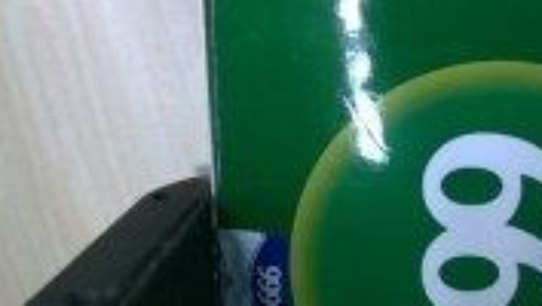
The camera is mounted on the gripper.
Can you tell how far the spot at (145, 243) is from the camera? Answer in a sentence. From the lens, the spot at (145, 243) is about 8.0 cm away.
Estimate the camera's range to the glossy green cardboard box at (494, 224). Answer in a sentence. The glossy green cardboard box at (494, 224) lies at roughly 8.0 cm from the camera.
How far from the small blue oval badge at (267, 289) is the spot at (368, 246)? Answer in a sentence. Going straight from the spot at (368, 246) to the small blue oval badge at (267, 289) covers 1.5 cm.
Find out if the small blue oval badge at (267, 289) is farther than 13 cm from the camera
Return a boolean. False
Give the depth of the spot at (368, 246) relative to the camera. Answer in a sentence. Along the camera's viewing axis, the spot at (368, 246) is 8.5 cm out.
